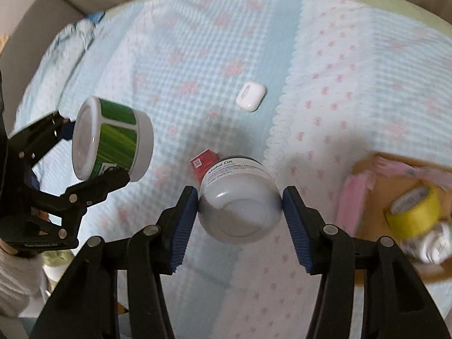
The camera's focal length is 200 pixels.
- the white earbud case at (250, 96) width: 4.6 centimetres
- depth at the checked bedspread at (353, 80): 32.4 centimetres
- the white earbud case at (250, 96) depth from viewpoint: 36.1 centimetres
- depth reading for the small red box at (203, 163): 33.4 centimetres
